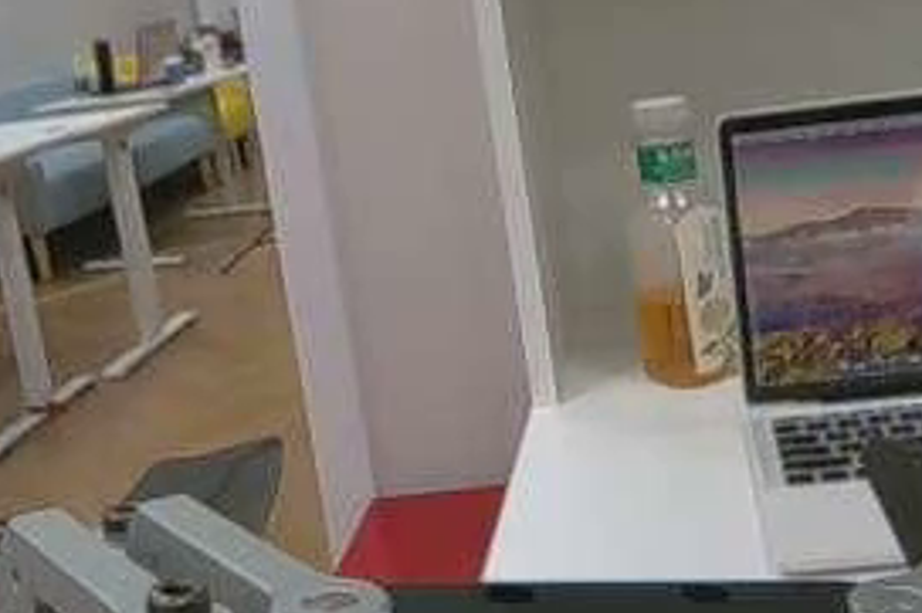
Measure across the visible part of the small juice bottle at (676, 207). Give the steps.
Real span ~ 19.5 cm
Edges: (667, 101), (691, 384)
Span in pixels = sqrt((691 - 667)**2 + (384 - 101)**2) = 284 px
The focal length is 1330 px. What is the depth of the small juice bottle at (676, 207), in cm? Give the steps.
Depth = focal length * real span / span in pixels = 1330 * 19.5 / 284 = 91.3 cm
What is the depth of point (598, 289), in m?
1.13
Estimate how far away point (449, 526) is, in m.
1.11
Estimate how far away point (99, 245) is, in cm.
552.3
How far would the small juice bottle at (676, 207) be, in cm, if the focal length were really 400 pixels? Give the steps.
Depth = focal length * real span / span in pixels = 400 * 19.5 / 284 = 27.5 cm
